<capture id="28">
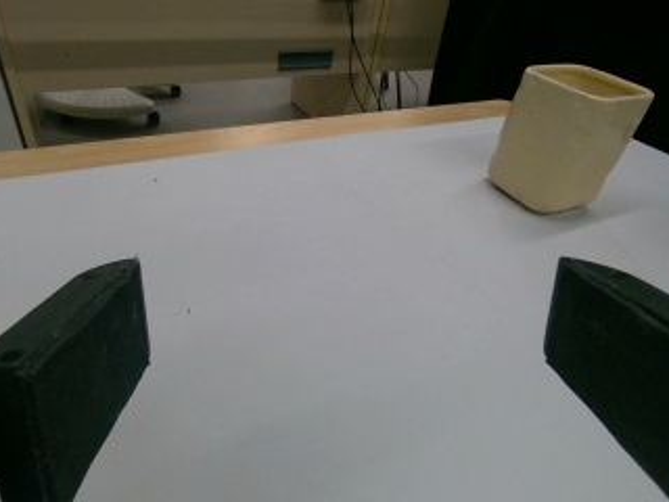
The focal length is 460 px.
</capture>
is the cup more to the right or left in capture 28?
right
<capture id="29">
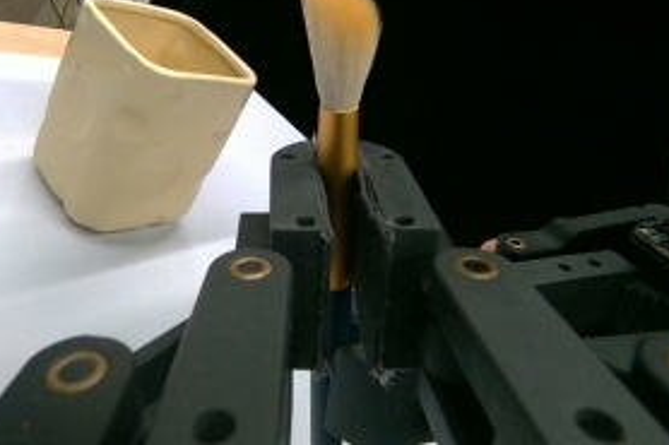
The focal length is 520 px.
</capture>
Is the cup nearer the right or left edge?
left
